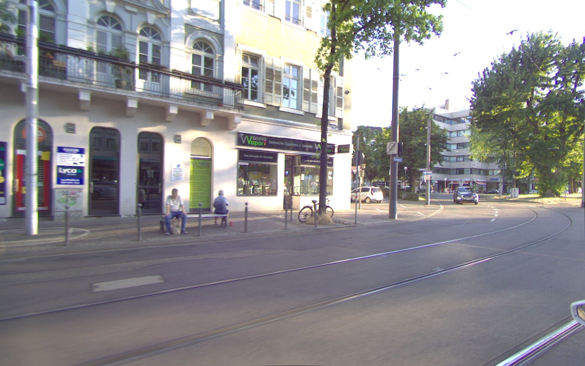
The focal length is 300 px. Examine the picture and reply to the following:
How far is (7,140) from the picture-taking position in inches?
388

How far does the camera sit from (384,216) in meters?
14.4

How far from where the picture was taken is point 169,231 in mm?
8822

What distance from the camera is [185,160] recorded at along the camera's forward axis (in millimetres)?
12974

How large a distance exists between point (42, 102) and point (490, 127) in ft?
153

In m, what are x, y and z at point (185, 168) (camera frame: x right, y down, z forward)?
(-4.74, -0.68, 13.01)

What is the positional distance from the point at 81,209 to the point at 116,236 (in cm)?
427

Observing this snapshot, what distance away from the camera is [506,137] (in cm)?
4279

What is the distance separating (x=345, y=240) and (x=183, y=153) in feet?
26.7

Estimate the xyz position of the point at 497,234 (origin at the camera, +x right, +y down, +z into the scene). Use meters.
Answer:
(6.33, 1.47, 9.36)

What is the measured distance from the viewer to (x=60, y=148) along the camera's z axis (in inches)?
416

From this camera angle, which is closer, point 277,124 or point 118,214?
point 118,214

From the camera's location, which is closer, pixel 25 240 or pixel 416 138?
pixel 25 240

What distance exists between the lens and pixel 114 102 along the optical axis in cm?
1145

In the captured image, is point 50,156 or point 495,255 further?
point 50,156

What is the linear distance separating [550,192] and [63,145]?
48.6 m

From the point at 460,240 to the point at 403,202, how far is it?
62.1ft

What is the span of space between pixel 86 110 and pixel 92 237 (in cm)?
564

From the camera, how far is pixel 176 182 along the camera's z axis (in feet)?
42.0

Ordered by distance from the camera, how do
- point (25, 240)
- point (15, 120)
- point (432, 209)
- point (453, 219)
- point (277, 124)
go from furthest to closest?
1. point (432, 209)
2. point (277, 124)
3. point (453, 219)
4. point (15, 120)
5. point (25, 240)

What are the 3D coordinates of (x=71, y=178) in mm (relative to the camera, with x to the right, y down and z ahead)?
(-8018, -242, 10751)

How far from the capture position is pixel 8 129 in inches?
388

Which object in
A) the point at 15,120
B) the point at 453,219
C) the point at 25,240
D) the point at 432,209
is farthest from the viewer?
the point at 432,209
